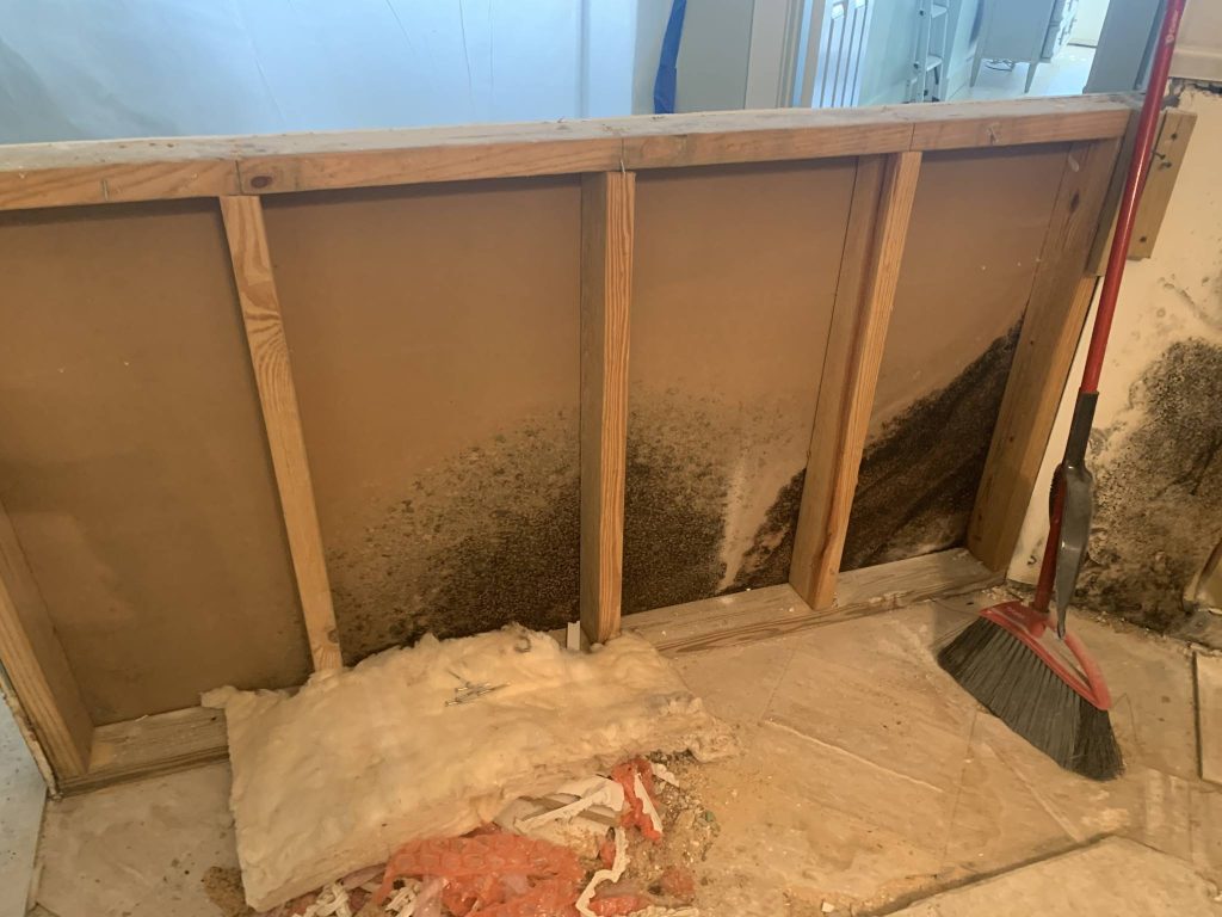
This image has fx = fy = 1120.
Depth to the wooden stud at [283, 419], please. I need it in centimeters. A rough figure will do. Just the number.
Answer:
161
